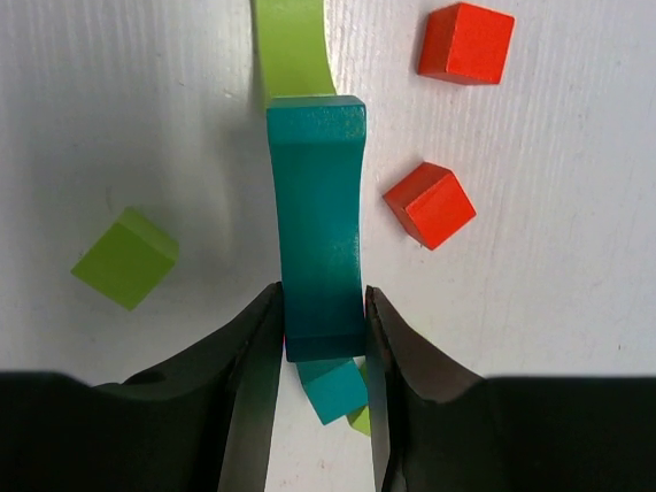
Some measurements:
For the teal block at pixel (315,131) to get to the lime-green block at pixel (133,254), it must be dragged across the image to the left.
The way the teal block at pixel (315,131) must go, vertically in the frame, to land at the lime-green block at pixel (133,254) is down.
